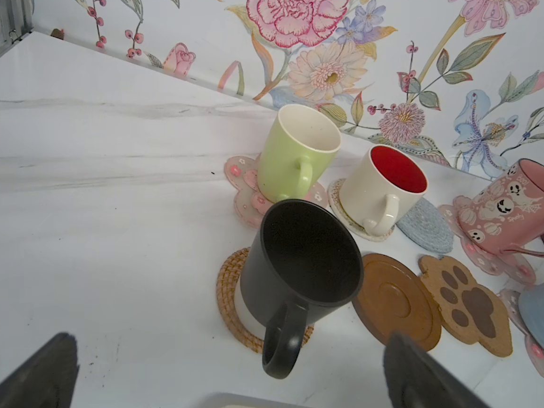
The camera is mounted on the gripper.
Fingertips to the rattan coaster near 231,288, what's the distance?
A: 5 cm
B: 11 cm
C: 50 cm
D: 24 cm

D

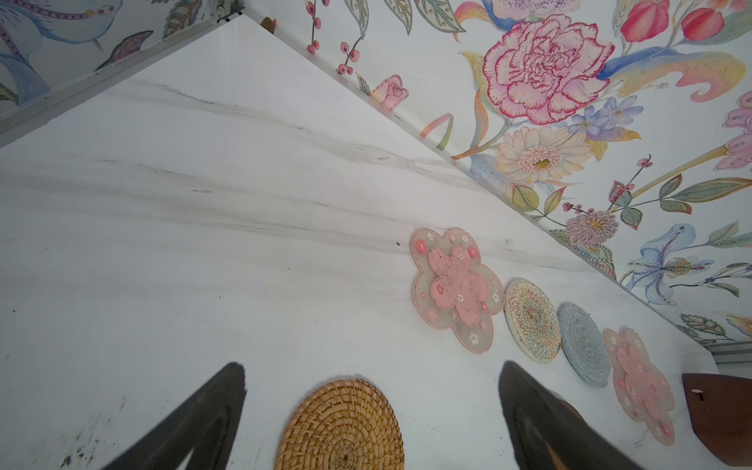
Fingertips to the tan rattan round near 341,428, what's the distance?
A: 16 cm
B: 8 cm
C: 2 cm
D: 4 cm

A

